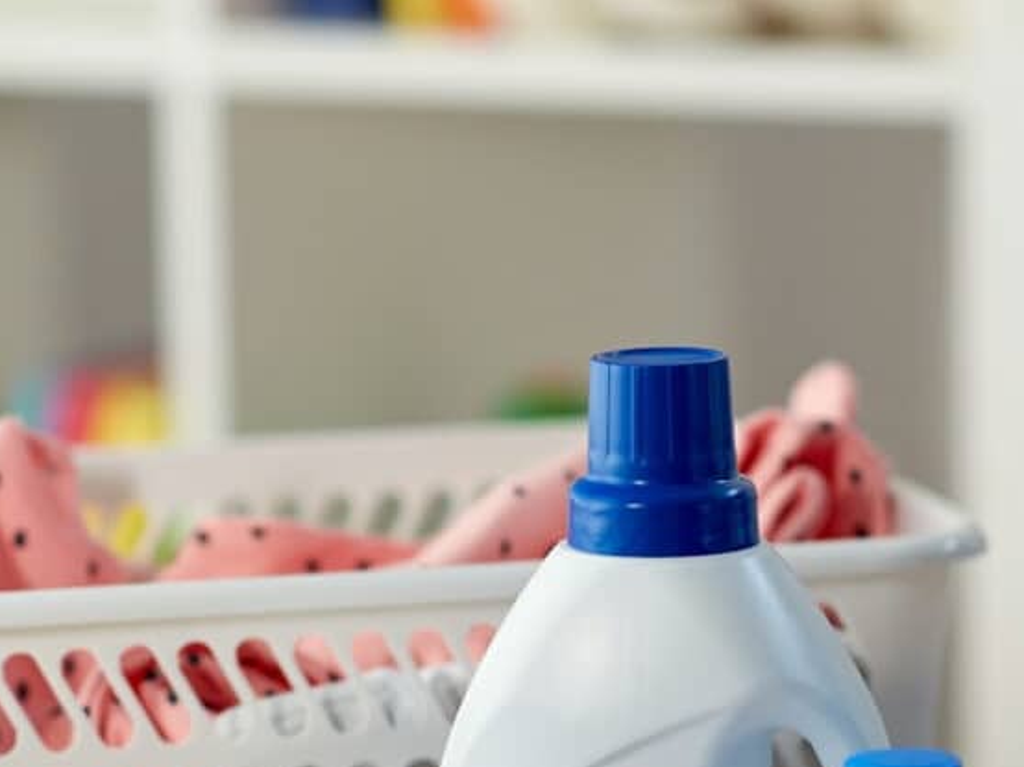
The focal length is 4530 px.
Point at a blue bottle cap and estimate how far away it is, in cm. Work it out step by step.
Position in the image: (660, 457)
Edge pixels: (658, 346), (662, 555)
Size in pixels = √((662 - 658)² + (555 - 346)²) = 209 px
Real size ≈ 5.5 cm
Depth = focal length × real size / size in pixels = 4530 × 5.5 / 209 = 119.2 cm
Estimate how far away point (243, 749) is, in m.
1.331
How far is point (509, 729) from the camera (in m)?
1.206
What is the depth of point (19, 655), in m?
1.329
